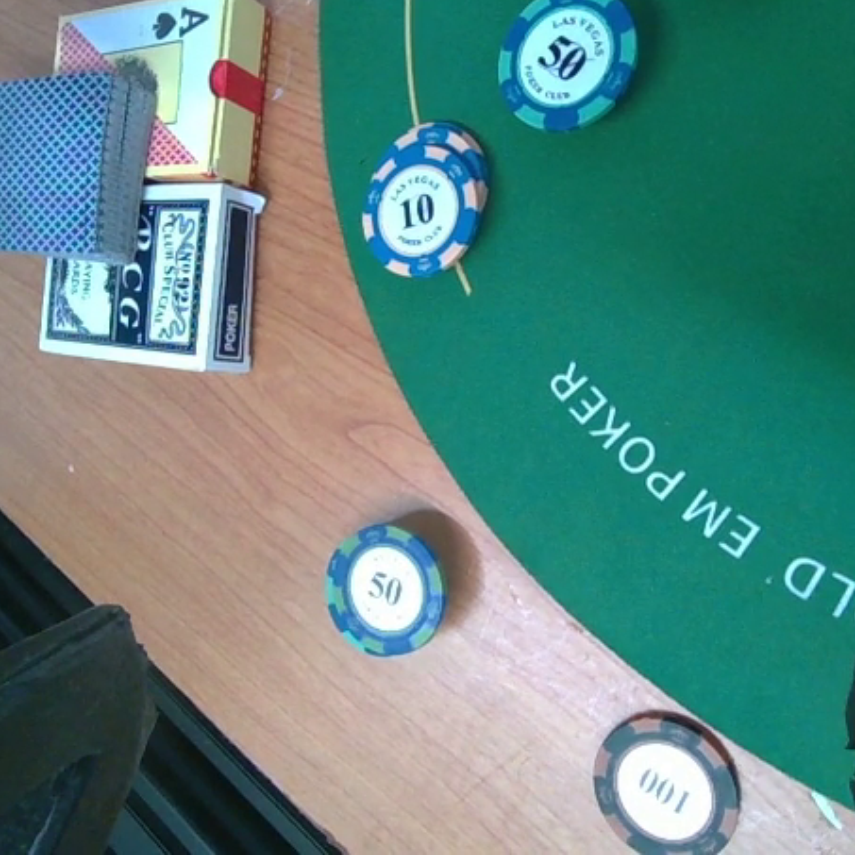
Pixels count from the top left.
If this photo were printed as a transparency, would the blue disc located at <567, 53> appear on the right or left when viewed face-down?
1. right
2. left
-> 2. left
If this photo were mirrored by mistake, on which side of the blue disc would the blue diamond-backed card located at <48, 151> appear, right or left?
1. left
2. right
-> 2. right
